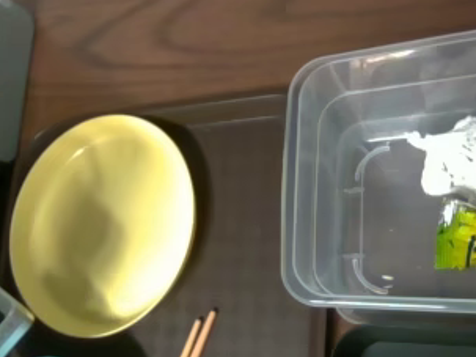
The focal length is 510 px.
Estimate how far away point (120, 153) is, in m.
0.439
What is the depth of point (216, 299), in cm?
38.0
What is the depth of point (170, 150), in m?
0.402
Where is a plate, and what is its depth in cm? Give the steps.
Pixel: (101, 233)
Edge pixels: (51, 327), (153, 125)
Apparent size = sqrt((153 - 51)**2 + (327 - 125)**2) = 226 px
Physical size ~ 18.6 cm
Distance = focal length * physical size / apparent size = 510 * 18.6 / 226 = 42.0 cm
